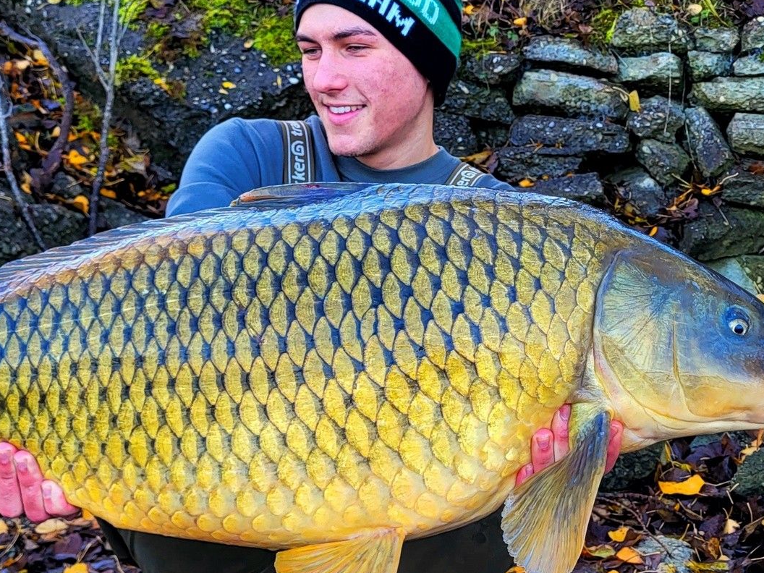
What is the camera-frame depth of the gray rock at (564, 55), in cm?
341.2
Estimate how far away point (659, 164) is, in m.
3.266
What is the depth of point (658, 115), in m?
3.318
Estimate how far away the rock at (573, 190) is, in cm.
320.9
